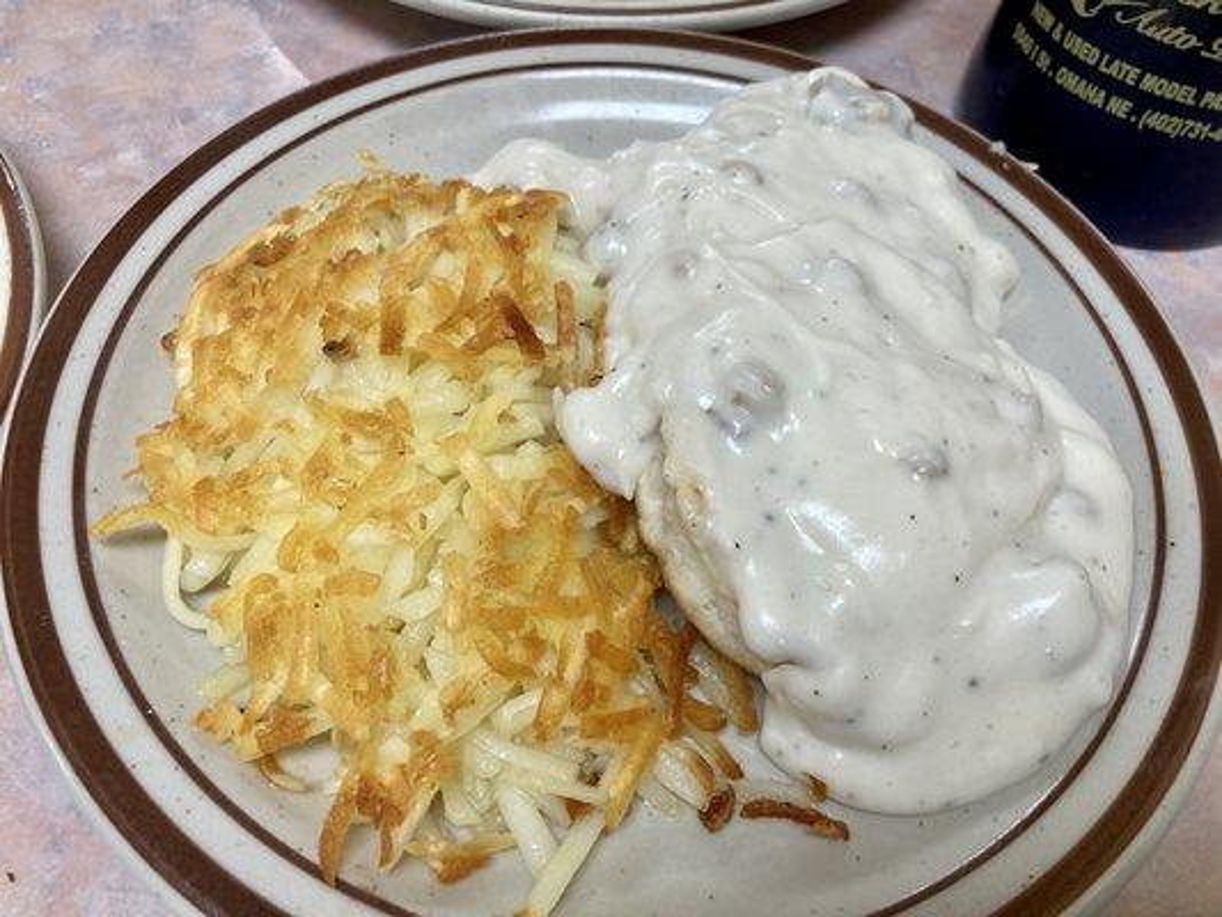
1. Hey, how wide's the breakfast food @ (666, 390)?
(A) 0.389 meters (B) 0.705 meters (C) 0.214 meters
(C) 0.214 meters
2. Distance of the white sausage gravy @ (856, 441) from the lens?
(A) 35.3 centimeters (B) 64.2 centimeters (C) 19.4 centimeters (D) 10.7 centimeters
(A) 35.3 centimeters
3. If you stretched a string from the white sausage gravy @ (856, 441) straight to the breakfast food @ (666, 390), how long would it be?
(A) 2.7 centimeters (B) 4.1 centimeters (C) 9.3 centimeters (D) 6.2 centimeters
(B) 4.1 centimeters
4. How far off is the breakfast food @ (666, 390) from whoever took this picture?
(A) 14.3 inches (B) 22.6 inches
(A) 14.3 inches
